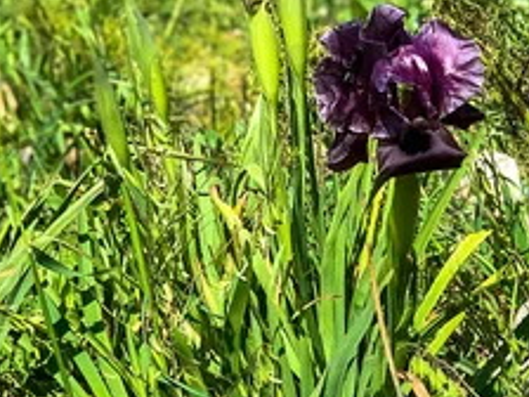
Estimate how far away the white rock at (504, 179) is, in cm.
275.2
